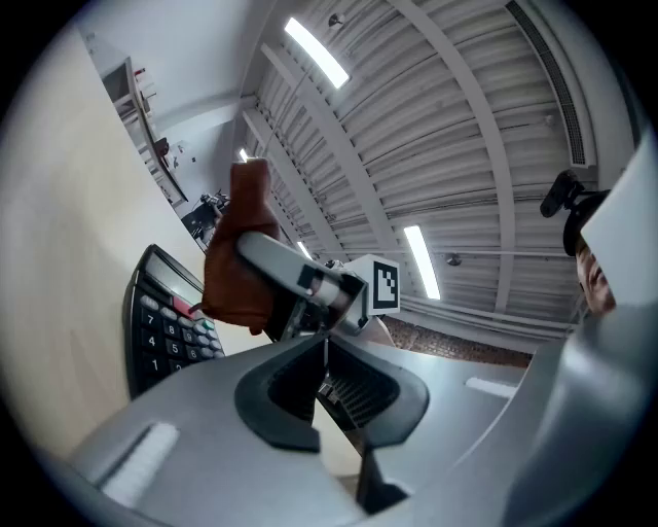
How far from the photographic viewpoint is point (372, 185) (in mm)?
2298

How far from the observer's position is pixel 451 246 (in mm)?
1957

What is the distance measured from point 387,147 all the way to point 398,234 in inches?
55.61

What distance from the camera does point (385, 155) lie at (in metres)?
1.853

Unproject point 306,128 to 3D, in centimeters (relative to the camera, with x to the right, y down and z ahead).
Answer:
(-37.4, -242.3, 232.5)

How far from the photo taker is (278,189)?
4.333m

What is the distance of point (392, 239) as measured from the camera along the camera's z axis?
8.577 ft

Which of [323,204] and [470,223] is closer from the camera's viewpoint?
[470,223]

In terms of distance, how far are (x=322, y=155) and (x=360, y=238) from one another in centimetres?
184.8

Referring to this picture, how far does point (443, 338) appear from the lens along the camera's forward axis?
2180mm

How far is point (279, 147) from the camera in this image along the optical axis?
299.5cm

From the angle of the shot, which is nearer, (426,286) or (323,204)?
(426,286)

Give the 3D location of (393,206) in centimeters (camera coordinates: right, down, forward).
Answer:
(106.0, -86.4, 230.8)

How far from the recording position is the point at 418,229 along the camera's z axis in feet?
5.190

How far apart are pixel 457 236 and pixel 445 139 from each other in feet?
4.230

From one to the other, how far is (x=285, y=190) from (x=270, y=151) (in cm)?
124.0

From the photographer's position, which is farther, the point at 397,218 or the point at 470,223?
the point at 397,218

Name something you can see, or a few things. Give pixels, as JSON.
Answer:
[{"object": "calculator", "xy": [161, 318]}, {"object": "cloth", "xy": [235, 259]}]
